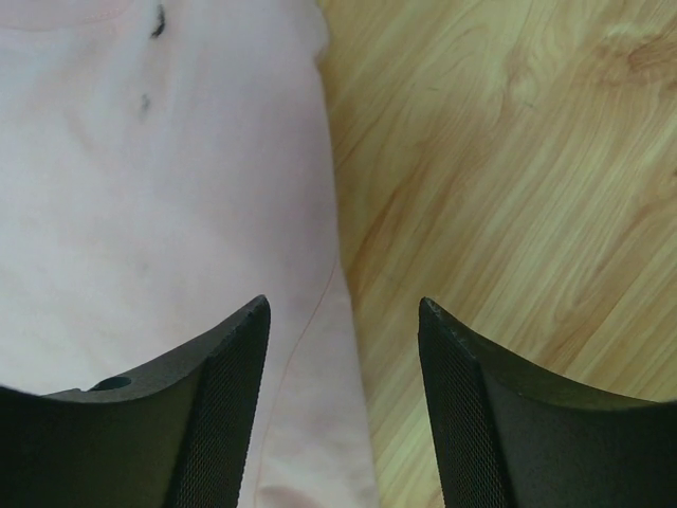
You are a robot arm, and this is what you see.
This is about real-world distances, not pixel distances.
**Question:** Kindly provide the distance between pixel (494, 224) and pixel (461, 21).
**Answer:** 8.4 cm.

**Question:** Give me the depth of pixel (478, 171).
**Answer:** 17.4 cm.

**Question:** Compare the depth of pixel (461, 21) and pixel (384, 463); which is closer to the camera?
**Answer:** Pixel (461, 21).

**Question:** Need depth of pixel (567, 64) from the camera.
**Answer:** 16.6 cm.

